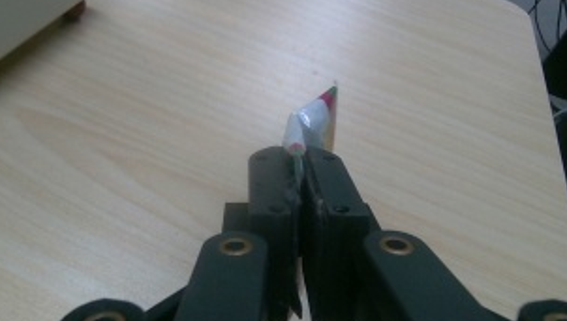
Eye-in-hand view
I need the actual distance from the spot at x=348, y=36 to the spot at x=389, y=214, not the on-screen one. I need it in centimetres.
14.5 centimeters

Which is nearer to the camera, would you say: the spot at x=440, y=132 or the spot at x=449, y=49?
The spot at x=440, y=132

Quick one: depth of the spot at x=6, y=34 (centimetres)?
17.0 centimeters

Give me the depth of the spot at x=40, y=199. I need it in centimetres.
15.6 centimeters

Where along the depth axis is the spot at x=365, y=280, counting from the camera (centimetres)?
7.1 centimeters

